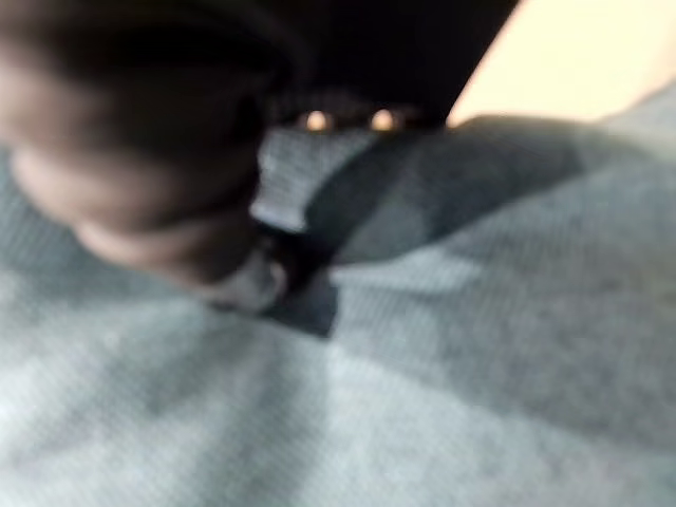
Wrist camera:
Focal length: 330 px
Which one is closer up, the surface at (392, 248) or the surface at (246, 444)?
The surface at (246, 444)
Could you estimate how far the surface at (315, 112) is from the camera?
9.4 cm
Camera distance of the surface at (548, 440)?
6.2 cm
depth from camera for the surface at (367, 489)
6.5 cm
